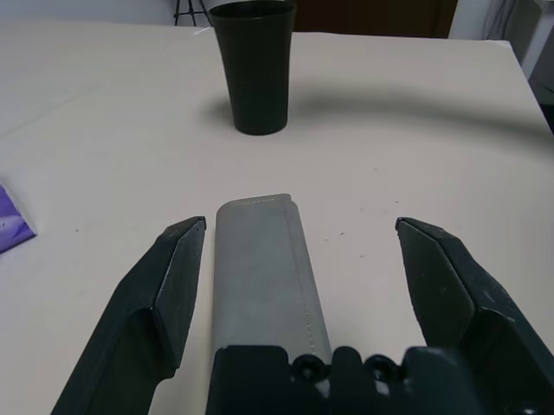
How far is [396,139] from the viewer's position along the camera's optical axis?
0.349m

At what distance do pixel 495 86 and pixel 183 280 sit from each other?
1.633 feet

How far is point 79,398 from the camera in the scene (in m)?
0.060

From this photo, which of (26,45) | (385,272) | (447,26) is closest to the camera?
(385,272)

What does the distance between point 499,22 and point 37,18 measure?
1.982 metres

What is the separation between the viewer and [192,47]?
64.3 centimetres

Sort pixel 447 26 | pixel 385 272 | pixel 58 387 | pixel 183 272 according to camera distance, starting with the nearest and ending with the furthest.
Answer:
pixel 183 272, pixel 58 387, pixel 385 272, pixel 447 26

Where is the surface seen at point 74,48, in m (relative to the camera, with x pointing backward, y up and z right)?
(-0.675, 0.321, -0.406)

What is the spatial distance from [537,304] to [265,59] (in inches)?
10.87

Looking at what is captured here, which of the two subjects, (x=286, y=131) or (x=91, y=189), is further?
(x=286, y=131)

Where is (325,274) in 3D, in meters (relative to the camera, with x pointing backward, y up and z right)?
(-0.222, -0.043, 0.031)

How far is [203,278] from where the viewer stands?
223 millimetres

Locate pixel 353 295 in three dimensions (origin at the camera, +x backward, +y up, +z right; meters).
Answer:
(-0.208, -0.053, 0.047)

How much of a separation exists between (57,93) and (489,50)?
67.1 centimetres

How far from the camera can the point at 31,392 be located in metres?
0.174

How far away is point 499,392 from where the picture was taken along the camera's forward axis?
7.2 centimetres

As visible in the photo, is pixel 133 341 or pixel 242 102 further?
pixel 242 102

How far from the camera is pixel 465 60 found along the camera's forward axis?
518 mm

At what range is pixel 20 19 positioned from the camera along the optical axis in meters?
0.937

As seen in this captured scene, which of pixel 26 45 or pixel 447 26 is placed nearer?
pixel 26 45

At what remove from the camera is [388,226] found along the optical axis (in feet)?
0.829

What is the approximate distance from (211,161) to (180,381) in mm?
211

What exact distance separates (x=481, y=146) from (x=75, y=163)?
1.324ft
